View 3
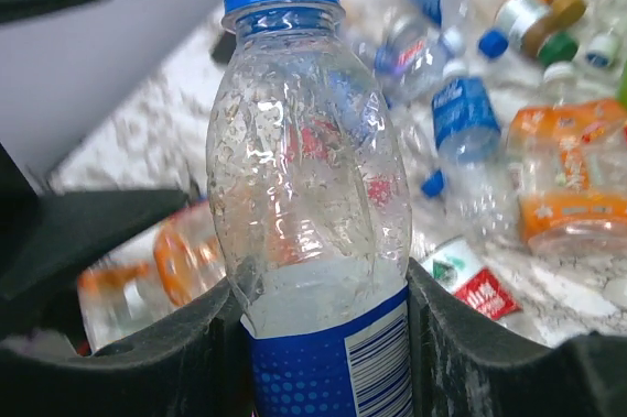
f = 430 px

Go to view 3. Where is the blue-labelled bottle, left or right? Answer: Right
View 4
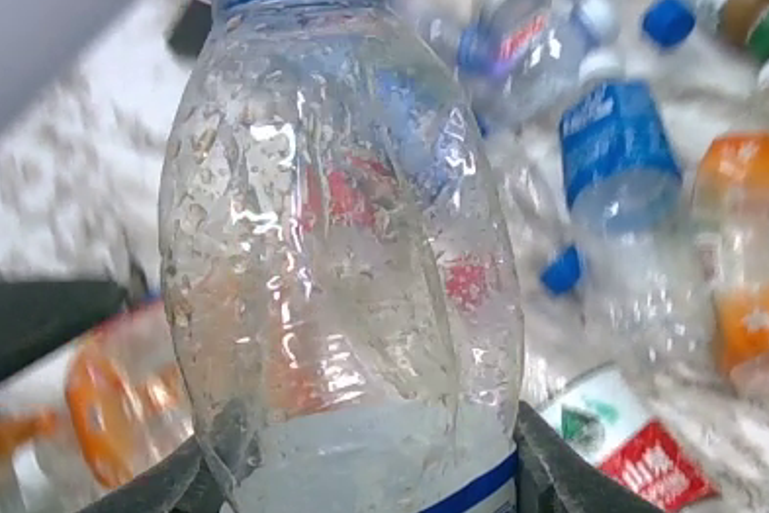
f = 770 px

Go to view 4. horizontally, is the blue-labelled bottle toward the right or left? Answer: Right
